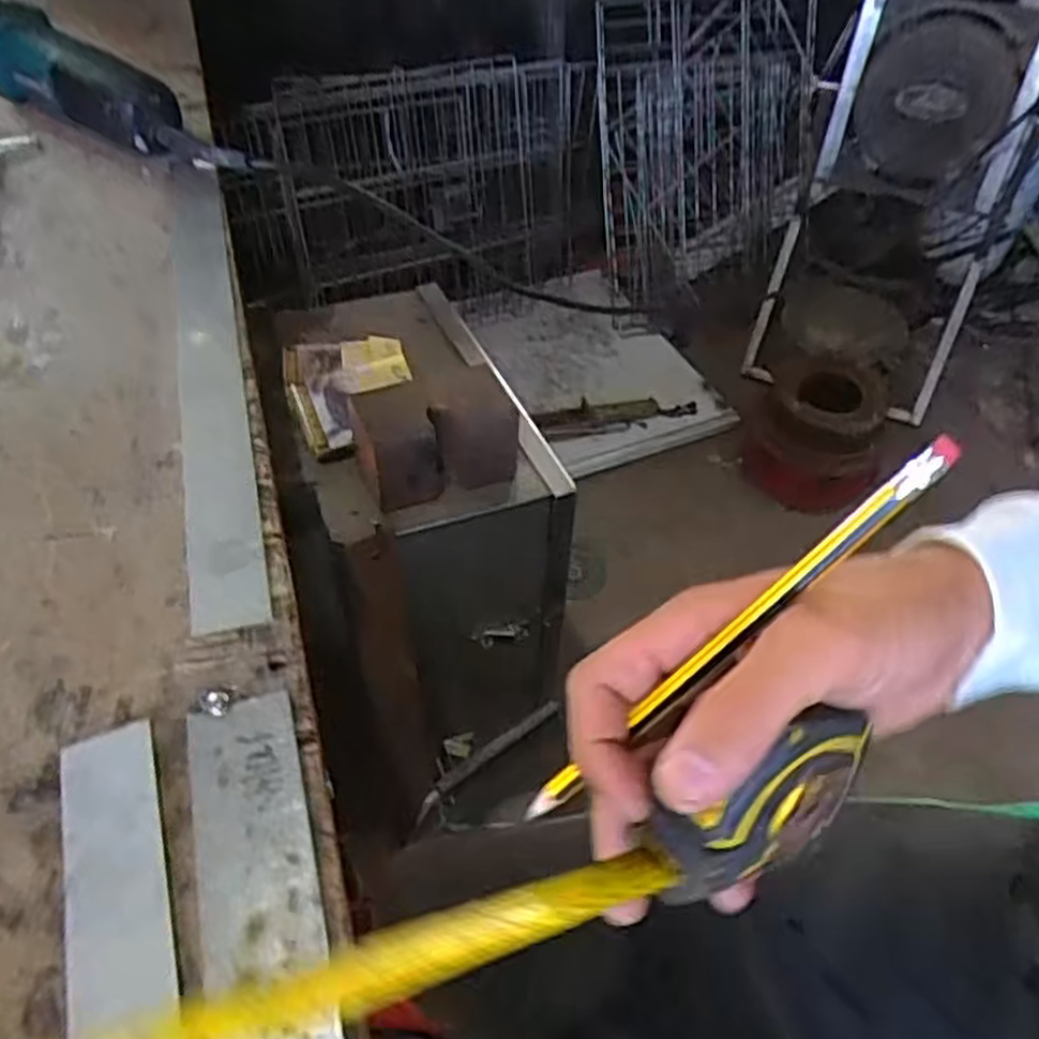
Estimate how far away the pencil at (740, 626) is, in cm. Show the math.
Edge pixels: (526, 815), (957, 443)
True size parallel to the image plane ≈ 17.7 cm
Apparent size = √((957 − 526)² + (815 − 443)²) = 569 px
Focal length ≈ 840 px
Depth = focal length × true size ÷ apparent size = 840 × 17.7 ÷ 569 = 26.1 cm
